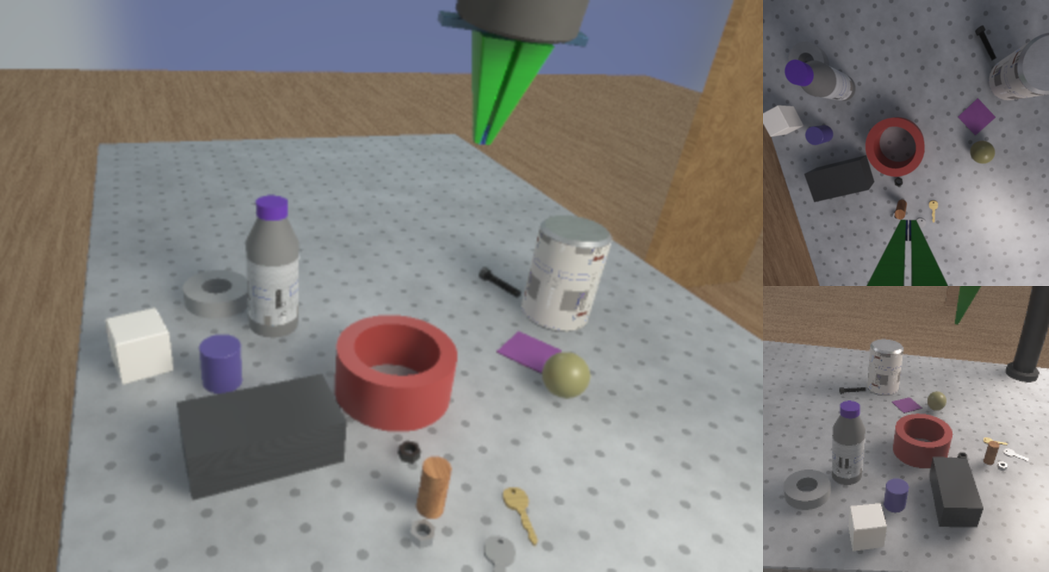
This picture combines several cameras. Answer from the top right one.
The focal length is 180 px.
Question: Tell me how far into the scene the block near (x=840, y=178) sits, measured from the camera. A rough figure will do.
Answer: 14 in

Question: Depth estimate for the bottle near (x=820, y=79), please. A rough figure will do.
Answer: 10 in

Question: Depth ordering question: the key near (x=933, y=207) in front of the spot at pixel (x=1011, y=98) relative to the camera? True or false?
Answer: false

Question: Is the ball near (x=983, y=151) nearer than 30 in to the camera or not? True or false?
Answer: true

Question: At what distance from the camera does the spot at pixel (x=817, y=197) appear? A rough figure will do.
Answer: 14 in

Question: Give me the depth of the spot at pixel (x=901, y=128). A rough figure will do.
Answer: 14 in

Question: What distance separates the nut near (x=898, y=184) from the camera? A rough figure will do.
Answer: 15 in

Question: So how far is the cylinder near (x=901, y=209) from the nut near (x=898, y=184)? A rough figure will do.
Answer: 2 in

